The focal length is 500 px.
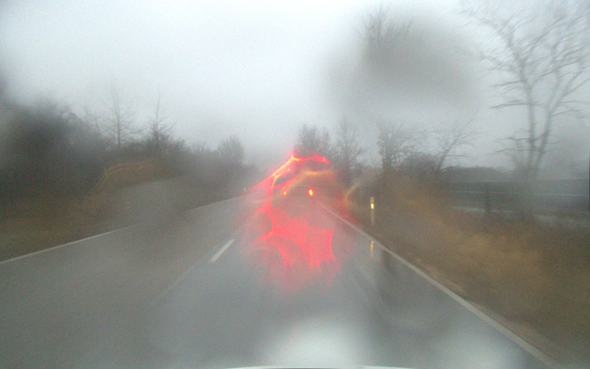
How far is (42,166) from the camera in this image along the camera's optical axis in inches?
789

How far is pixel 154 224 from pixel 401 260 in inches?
468

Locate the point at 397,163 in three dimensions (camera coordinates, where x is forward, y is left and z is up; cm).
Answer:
(2887, -571, 99)

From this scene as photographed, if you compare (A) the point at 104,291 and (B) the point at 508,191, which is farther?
(B) the point at 508,191

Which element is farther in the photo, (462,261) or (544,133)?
(544,133)

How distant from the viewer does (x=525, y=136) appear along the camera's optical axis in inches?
603

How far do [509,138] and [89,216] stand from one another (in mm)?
16465

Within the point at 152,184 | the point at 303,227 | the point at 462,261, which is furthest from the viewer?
the point at 152,184

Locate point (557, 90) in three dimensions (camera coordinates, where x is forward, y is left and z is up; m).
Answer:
(16.41, -8.51, 2.87)

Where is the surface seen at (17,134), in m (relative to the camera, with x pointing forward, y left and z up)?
(19.49, 11.10, 1.75)

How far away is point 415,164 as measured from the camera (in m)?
27.3

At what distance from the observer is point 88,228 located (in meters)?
17.0

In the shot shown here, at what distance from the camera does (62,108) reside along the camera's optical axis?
891 inches

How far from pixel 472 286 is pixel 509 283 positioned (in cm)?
55

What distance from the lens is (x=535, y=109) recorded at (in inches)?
607

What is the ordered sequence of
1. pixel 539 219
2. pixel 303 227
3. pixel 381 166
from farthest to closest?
pixel 381 166, pixel 303 227, pixel 539 219

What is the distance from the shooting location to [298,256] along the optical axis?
69.0 ft

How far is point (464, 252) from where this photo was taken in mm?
10929

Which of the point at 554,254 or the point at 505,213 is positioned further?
the point at 505,213

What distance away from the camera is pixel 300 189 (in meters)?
21.3

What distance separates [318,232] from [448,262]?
11.3 metres

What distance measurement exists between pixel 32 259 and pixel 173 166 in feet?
114

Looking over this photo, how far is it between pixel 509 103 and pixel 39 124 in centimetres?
1831
